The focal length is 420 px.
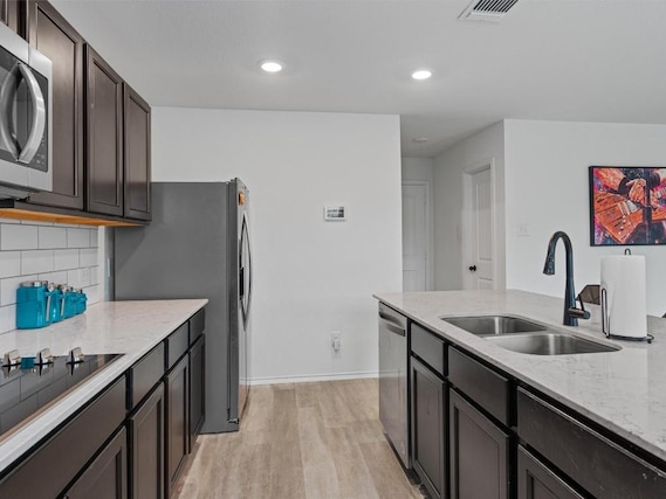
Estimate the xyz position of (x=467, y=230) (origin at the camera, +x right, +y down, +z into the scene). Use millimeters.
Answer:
(1623, -226, 5032)

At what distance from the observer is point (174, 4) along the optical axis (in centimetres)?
212

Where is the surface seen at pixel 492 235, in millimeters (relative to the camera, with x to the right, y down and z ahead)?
(1678, -148, 4399)

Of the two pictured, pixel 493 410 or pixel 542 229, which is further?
pixel 542 229

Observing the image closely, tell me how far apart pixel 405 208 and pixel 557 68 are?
126 inches

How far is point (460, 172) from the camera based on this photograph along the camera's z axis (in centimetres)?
512

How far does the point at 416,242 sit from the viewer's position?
6.05m

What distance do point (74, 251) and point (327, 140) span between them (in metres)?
2.29

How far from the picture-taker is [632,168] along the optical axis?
4.31 m

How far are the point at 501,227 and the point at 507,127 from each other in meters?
0.99

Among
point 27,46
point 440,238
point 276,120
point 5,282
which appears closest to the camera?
point 27,46

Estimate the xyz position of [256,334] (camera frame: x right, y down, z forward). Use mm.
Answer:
(-688, 774, 3794)

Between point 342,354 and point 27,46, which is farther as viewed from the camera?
point 342,354

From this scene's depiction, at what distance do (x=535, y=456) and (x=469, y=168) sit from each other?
4.18m

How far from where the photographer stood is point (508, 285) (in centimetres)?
412

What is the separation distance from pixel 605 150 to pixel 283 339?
379cm

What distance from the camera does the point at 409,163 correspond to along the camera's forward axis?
19.7 ft

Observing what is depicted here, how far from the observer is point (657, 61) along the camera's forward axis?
2.84 metres

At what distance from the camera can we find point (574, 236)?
426 centimetres

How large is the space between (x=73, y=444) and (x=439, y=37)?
2.57 metres

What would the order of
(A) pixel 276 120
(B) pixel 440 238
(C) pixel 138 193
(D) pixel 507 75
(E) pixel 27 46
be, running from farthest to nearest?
(B) pixel 440 238 → (A) pixel 276 120 → (D) pixel 507 75 → (C) pixel 138 193 → (E) pixel 27 46

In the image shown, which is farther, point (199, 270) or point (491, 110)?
point (491, 110)

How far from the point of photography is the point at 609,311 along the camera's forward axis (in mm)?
1459
